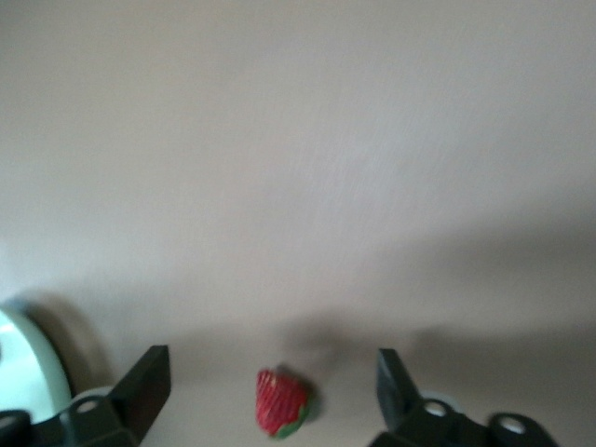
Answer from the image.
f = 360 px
### need distance the berry at [280, 402] to pixel [95, 407]
Give it in inches. Format: JSON
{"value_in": 4.5}

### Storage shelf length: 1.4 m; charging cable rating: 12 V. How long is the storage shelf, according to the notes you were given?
The storage shelf is 1.4 m long.

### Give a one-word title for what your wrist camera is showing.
Strawberry

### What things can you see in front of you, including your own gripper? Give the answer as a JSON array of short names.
["strawberry", "black gripper fingers", "pale rounded object", "plain light surface"]

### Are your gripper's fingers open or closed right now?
Open

